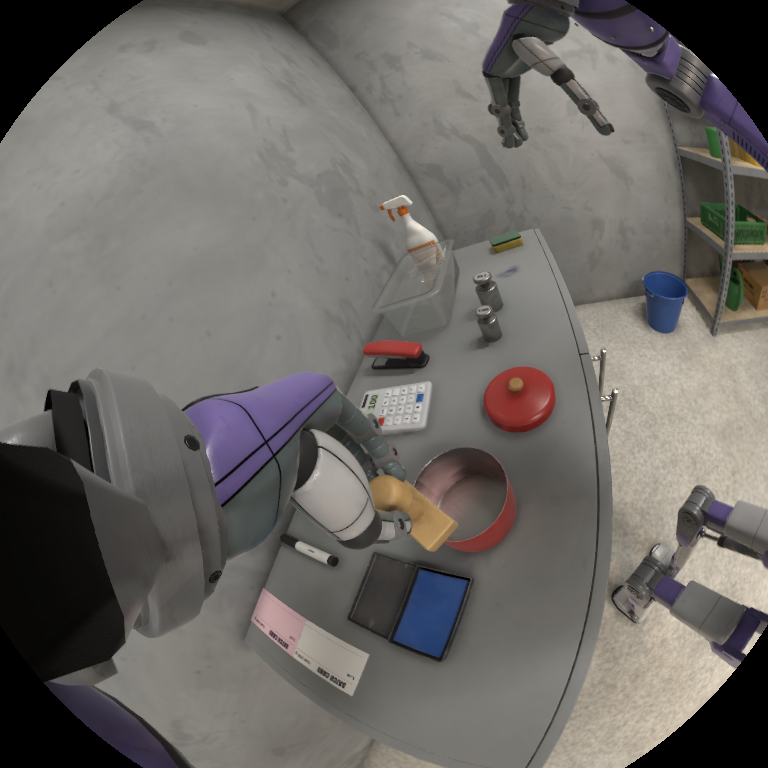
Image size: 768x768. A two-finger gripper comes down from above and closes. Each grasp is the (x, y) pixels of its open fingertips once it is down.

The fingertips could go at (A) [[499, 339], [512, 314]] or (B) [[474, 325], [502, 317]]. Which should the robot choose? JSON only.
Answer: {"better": "B", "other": "misses"}

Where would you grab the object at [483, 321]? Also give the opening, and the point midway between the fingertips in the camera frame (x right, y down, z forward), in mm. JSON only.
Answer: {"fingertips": [[474, 328], [503, 318]], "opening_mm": 59, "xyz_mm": [192, -111, 468]}

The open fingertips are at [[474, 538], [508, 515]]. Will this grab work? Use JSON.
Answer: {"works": false, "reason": "too_narrow"}

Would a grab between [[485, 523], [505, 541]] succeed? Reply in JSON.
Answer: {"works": true}

